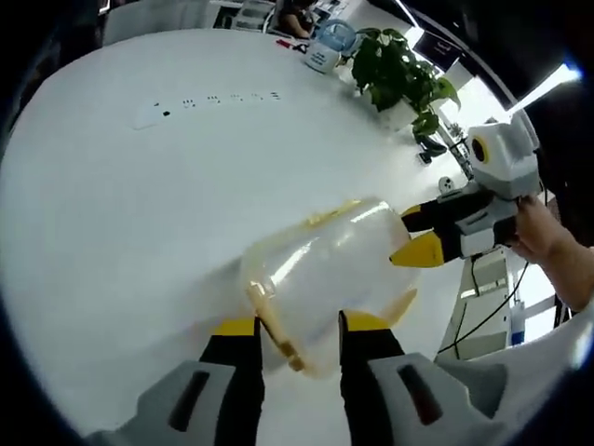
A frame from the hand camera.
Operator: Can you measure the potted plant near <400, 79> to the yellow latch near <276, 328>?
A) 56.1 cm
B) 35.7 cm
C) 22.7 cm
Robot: A)
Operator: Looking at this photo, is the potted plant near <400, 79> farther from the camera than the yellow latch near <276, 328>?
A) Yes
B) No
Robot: A)
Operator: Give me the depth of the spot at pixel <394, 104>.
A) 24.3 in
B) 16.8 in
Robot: B)
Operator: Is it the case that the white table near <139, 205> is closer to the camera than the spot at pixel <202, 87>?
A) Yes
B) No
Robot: A)
